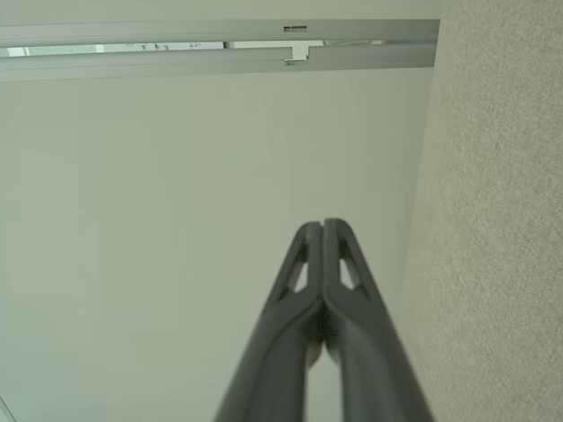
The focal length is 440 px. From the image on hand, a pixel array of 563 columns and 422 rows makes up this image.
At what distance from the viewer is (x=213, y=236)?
863 mm

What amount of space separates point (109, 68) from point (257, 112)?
23.4 centimetres

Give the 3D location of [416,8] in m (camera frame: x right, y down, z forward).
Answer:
(0.207, -0.310, 0.656)

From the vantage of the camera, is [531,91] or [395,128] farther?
[395,128]

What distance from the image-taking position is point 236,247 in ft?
2.882

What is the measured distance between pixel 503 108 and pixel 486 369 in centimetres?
17.0

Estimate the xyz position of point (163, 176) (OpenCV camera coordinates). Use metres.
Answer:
(-0.206, -0.061, 0.795)

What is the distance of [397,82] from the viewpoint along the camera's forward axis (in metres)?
0.714

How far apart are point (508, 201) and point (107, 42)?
62.4 cm

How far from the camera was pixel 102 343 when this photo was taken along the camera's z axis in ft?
3.282

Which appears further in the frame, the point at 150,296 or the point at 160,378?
the point at 160,378

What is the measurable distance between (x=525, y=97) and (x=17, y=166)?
796 mm

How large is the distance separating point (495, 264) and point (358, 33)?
0.511 metres

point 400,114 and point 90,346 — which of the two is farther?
point 90,346

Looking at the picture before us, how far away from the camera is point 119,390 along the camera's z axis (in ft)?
3.557

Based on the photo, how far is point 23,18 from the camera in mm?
656

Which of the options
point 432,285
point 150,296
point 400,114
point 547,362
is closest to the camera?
point 547,362

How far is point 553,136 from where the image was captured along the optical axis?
202mm

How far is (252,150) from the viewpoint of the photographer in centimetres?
77.3

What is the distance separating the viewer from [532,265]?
8.90 inches

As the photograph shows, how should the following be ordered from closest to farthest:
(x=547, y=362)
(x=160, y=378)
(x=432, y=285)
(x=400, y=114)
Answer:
(x=547, y=362) → (x=432, y=285) → (x=400, y=114) → (x=160, y=378)

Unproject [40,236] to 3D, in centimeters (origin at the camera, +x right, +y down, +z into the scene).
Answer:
(-44.3, 4.6, 84.7)

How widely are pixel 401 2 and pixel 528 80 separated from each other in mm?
499
